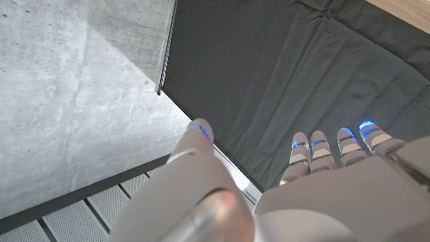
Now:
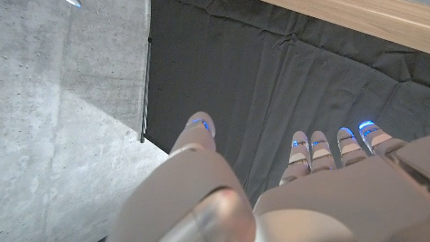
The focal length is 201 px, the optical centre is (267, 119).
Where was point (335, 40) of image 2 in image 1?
[372, 25]
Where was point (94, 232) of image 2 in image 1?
[107, 167]
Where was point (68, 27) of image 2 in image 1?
out of view
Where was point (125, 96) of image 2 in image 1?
[147, 46]
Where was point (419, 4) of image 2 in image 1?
out of view
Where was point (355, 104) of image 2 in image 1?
[378, 97]
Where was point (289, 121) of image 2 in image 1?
[306, 102]
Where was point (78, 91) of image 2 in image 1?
[104, 32]
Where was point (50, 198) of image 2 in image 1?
[72, 129]
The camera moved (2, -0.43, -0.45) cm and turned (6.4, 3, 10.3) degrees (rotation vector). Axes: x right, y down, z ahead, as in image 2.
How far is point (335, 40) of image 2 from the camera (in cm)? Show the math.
Same point in image 1: (372, 25)
Lens distortion: small, but non-square pixels can throw off triangulation
Depth by eye: about 70.8 cm
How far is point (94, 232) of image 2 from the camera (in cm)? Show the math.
Same point in image 1: (107, 167)
Lens distortion: small, but non-square pixels can throw off triangulation
Depth by eye: about 125.4 cm
